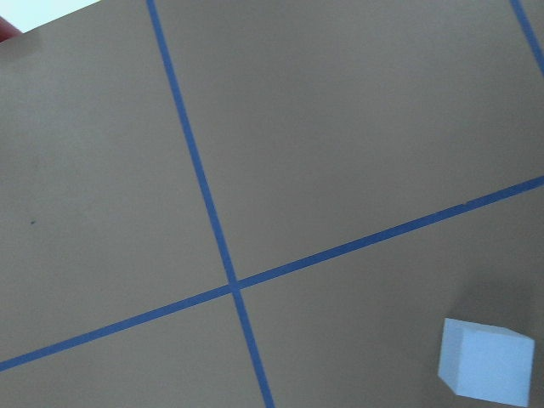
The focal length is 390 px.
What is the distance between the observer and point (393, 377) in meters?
0.417

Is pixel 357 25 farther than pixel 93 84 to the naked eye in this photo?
No

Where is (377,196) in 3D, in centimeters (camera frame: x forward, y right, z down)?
(43.7, 11.7, -1.0)

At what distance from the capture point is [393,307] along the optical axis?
16.69 inches

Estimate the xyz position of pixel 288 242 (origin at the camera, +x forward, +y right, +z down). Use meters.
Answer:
(0.443, 0.019, 0.042)

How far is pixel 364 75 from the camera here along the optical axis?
0.451 m

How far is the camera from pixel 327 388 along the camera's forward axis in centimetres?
42.4

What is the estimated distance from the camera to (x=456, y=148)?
1.417ft

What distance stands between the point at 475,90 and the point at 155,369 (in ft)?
1.560

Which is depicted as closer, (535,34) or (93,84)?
(535,34)

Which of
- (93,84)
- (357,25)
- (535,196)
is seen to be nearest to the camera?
(535,196)

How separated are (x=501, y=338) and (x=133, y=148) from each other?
43.3 cm

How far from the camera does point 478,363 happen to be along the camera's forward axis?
1.148 feet

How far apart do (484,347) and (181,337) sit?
30.9 cm

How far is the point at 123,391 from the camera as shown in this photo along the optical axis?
0.449 meters

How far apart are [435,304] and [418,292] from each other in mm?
21

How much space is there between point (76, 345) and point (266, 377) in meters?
0.226

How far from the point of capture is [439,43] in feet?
1.459

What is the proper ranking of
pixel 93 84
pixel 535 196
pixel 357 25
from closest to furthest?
pixel 535 196, pixel 357 25, pixel 93 84

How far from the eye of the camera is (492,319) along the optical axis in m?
0.411

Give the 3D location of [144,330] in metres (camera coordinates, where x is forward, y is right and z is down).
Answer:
(0.453, -0.147, 0.143)

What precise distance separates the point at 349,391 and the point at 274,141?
0.286 meters
